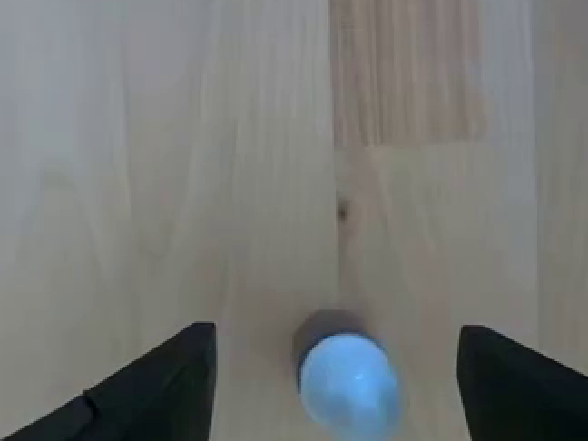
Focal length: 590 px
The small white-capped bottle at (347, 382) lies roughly 1.0 centimeters from the fingertips.
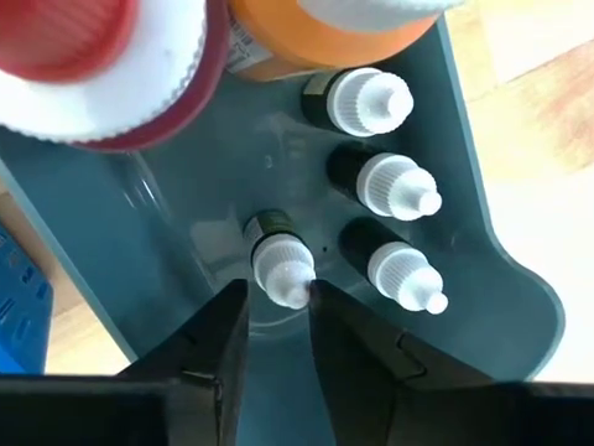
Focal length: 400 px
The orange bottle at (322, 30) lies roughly 7.2 centimeters from the fingertips.
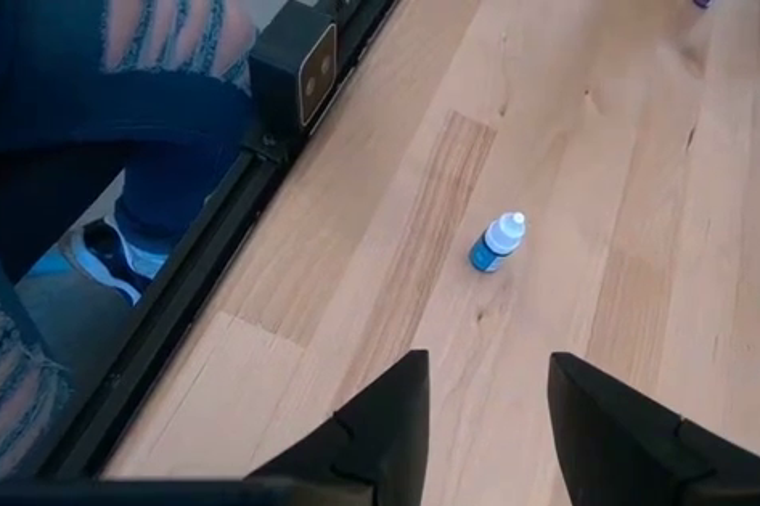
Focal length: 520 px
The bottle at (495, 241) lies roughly 16.6 centimeters from the fingertips.
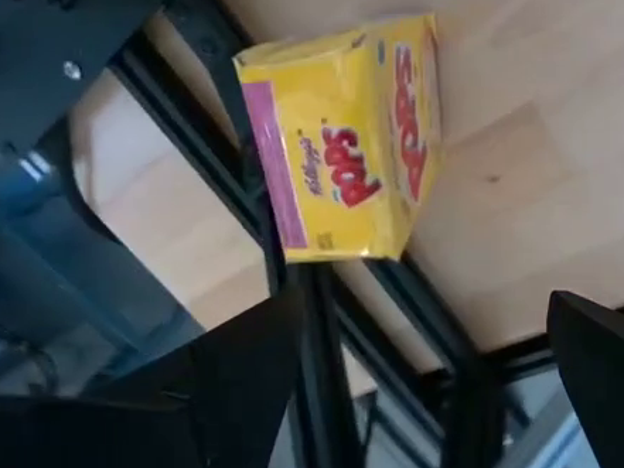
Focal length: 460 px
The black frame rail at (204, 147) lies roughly 20.9 centimeters from the fingertips.
